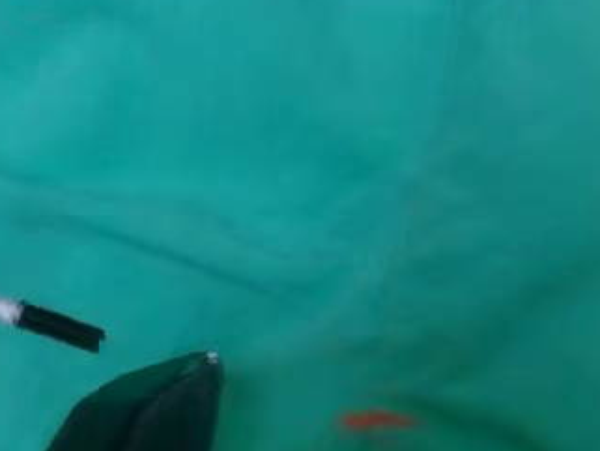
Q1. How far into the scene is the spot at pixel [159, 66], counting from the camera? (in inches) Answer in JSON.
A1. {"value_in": 4.4}

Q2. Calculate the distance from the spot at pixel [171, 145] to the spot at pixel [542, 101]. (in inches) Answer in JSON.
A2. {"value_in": 2.0}

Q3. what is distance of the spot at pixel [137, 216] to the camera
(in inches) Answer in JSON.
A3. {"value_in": 4.2}

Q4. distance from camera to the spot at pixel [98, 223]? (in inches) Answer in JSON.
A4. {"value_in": 4.2}

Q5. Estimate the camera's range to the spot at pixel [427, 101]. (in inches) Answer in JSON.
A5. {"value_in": 3.9}

